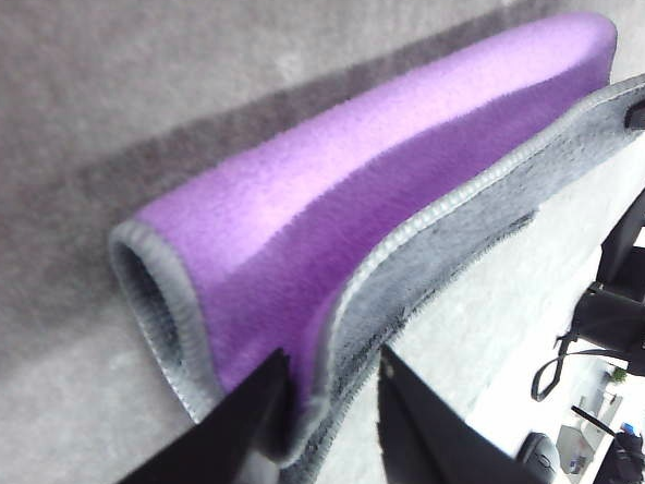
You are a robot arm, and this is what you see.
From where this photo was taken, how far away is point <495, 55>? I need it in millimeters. roughly 182 mm
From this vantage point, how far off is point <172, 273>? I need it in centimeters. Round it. roughly 10 cm
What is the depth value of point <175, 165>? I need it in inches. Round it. roughly 5 in
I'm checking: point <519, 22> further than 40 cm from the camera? no
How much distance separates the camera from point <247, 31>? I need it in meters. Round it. roughly 0.12 m
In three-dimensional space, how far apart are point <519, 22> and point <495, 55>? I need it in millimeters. roughly 53 mm
